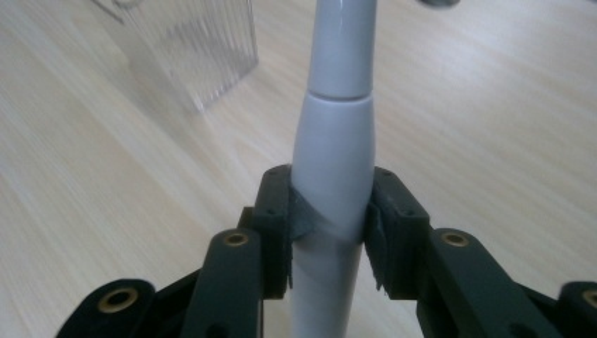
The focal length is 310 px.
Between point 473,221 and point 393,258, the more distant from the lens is point 473,221.
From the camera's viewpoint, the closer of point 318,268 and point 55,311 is point 318,268.
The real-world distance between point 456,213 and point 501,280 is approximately 17.8 cm.
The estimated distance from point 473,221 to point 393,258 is 17.3 cm.
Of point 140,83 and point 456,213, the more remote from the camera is point 140,83.
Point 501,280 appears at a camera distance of 5.6 cm.
